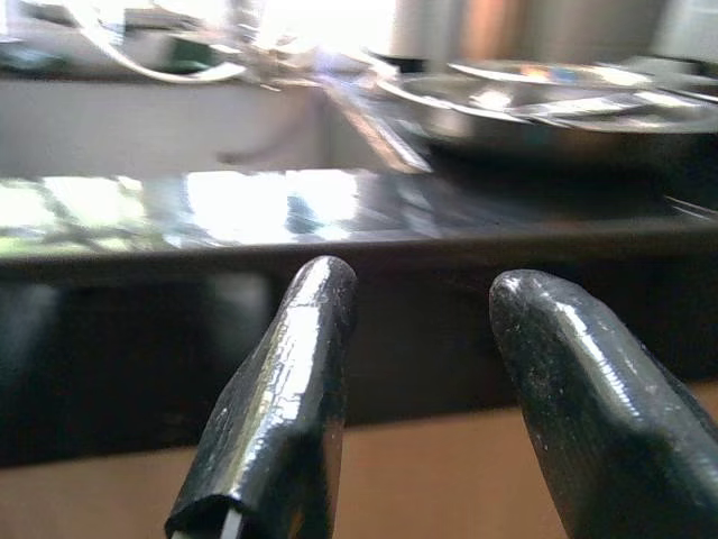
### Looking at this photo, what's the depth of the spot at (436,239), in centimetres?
17.1

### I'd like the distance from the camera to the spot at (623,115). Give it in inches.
10.3

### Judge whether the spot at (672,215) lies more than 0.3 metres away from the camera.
no

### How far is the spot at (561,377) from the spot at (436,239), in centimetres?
10.6

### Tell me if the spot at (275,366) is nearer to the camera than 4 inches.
yes

